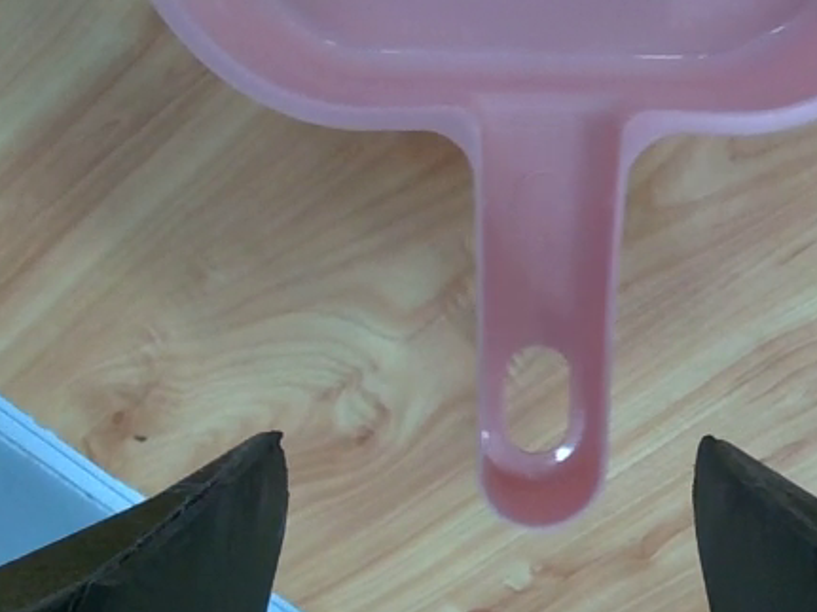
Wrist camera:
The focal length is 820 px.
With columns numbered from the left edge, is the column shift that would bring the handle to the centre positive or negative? negative
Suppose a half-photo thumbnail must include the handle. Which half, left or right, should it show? right
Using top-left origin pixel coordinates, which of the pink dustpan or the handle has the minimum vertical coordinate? the pink dustpan
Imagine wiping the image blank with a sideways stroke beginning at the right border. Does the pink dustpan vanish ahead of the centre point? yes
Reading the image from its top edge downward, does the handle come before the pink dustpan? no
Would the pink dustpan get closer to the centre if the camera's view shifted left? no
